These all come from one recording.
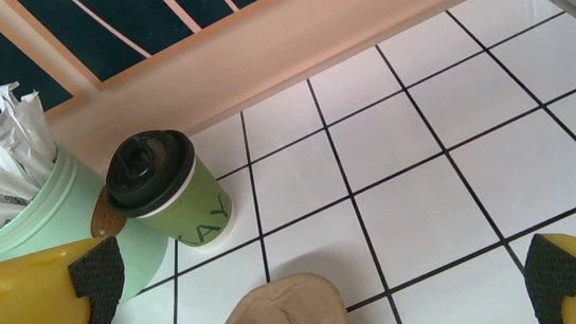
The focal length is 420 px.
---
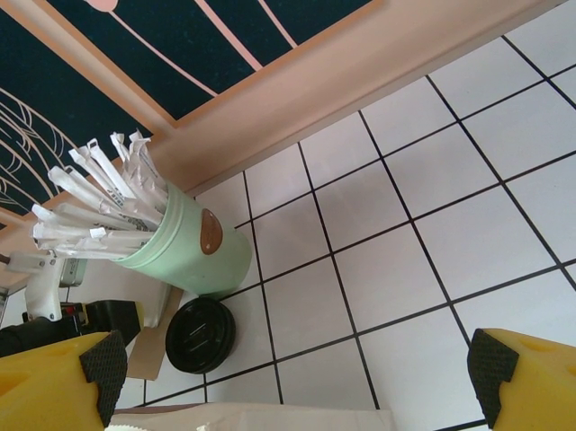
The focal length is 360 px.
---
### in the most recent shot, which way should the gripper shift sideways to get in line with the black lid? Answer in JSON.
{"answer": "left"}

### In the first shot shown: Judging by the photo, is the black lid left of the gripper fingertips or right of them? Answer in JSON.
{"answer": "left"}

